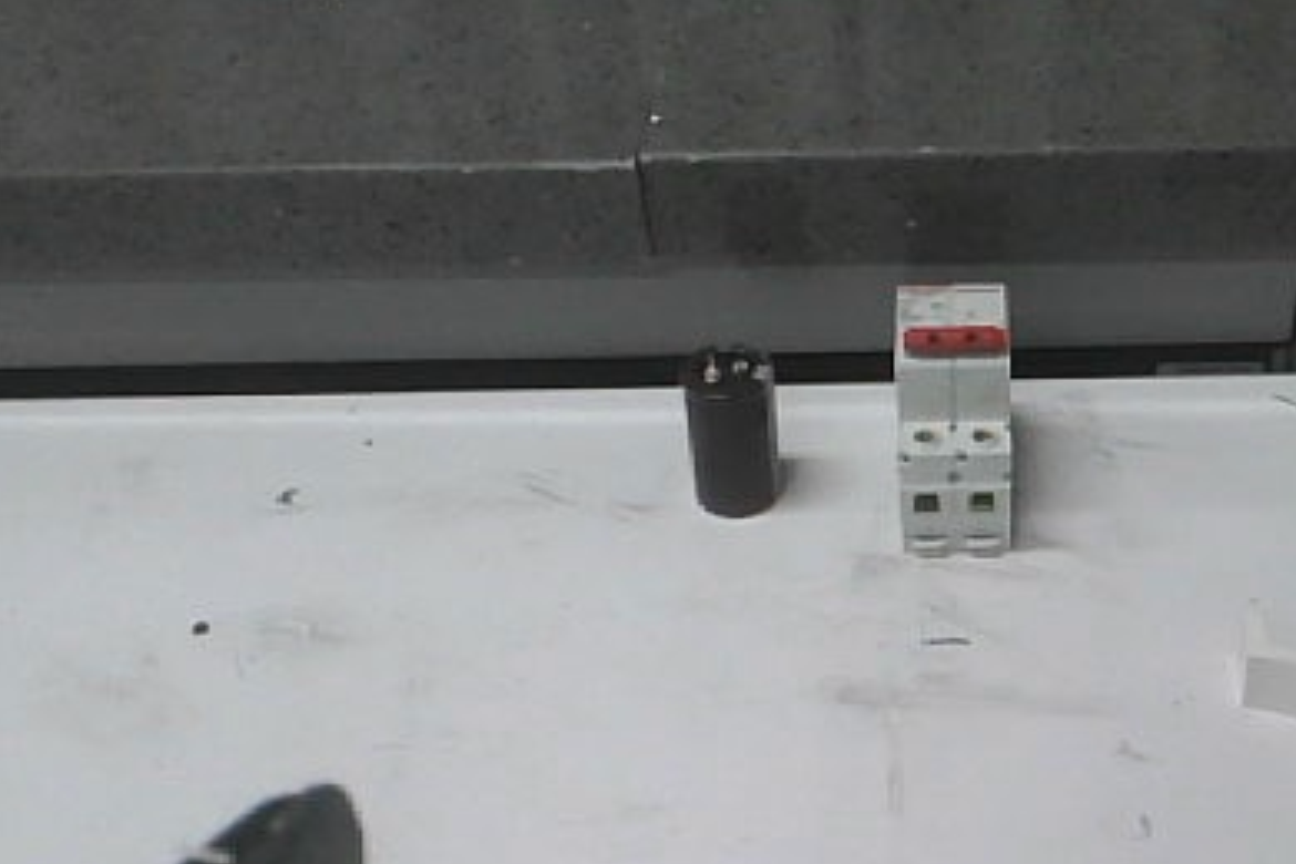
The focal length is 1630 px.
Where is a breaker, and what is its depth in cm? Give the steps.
Pixel: (948, 350)
Edge pixels: (949, 286), (958, 548)
Apparent span = sqrt((958 - 949)^2 + (548 - 286)^2) = 262 px
True span ≈ 8.3 cm
Distance from the camera = focal length * true span / apparent span = 1630 * 8.3 / 262 = 51.6 cm
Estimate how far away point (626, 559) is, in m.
0.530
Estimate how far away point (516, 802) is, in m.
0.454
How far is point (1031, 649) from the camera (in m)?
0.491
